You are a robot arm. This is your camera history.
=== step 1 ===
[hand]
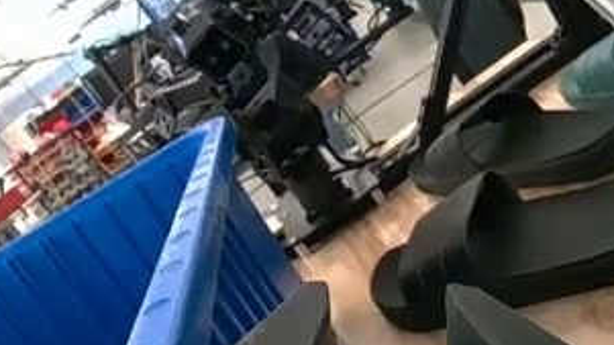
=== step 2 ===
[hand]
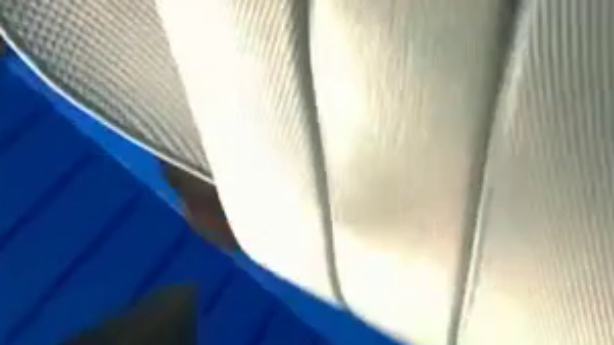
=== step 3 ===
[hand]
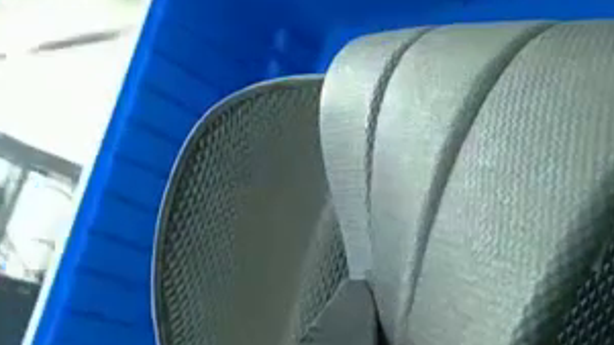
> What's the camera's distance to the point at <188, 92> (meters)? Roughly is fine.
0.61
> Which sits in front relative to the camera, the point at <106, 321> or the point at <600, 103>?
point at <600, 103>
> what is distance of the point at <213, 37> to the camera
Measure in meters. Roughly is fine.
0.62
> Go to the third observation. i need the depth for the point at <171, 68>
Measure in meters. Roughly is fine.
0.59
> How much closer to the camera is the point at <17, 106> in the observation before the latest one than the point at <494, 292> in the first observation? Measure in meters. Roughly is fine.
0.17
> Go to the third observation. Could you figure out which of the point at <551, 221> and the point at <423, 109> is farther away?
point at <423, 109>
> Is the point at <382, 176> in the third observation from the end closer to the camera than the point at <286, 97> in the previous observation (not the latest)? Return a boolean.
false
